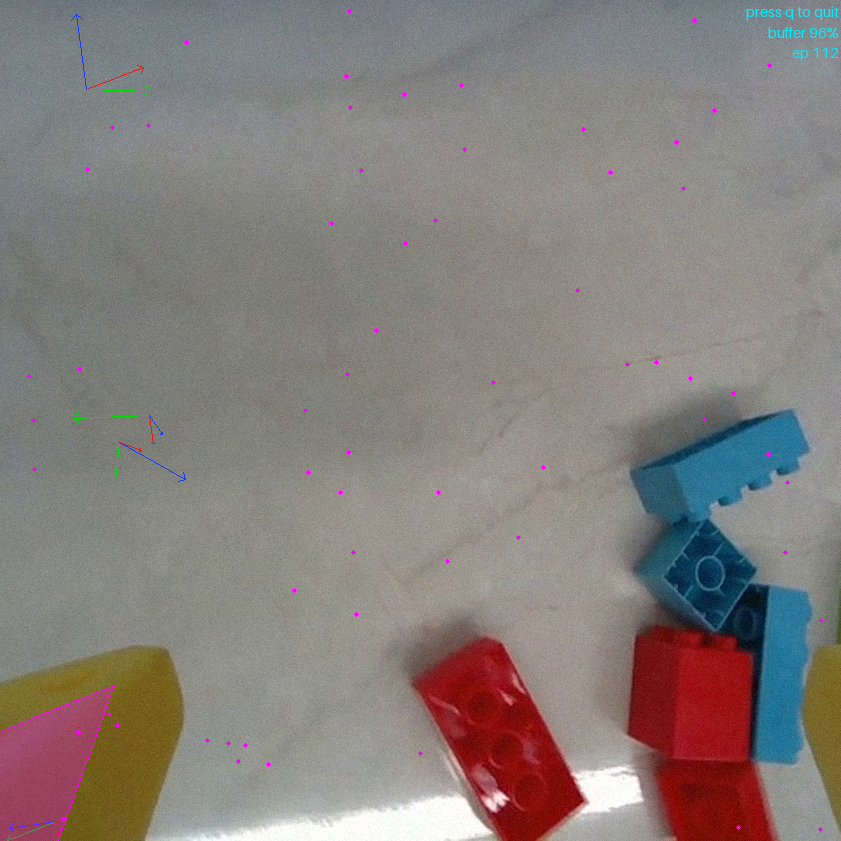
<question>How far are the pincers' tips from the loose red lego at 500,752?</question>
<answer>155 mm</answer>
